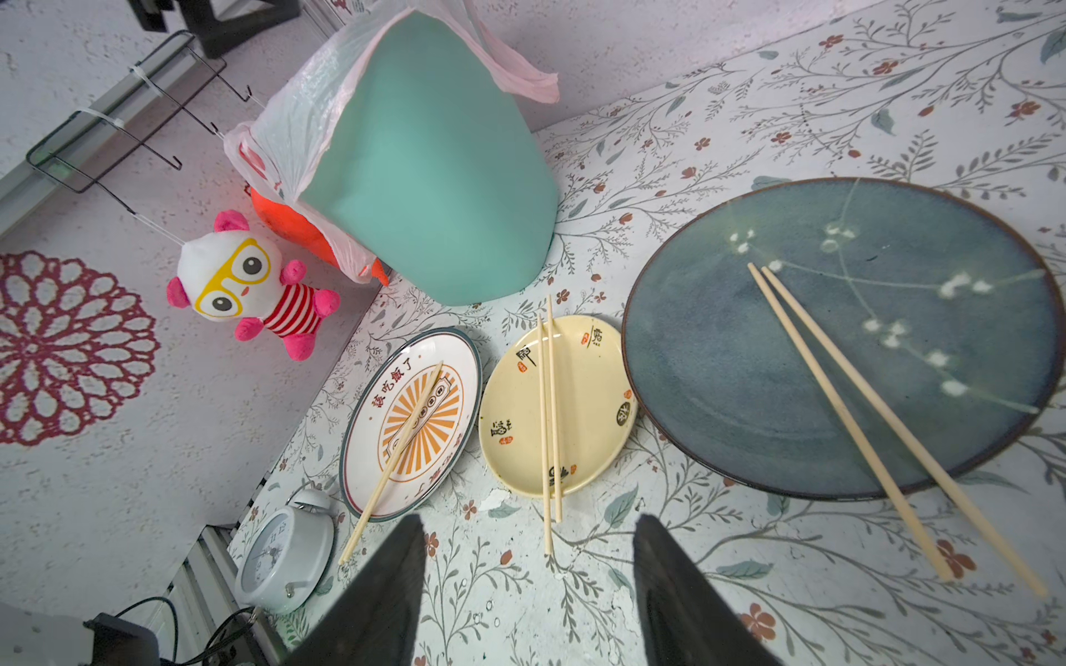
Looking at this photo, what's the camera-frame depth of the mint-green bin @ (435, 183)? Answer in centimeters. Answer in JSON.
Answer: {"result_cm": 32.3}
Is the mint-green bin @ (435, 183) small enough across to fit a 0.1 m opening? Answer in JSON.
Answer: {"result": false}
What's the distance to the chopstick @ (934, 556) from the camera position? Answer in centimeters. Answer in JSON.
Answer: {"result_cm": 15.3}
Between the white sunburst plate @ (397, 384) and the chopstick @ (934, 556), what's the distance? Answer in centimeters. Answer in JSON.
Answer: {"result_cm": 45.4}
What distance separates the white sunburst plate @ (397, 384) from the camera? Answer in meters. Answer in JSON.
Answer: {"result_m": 0.464}
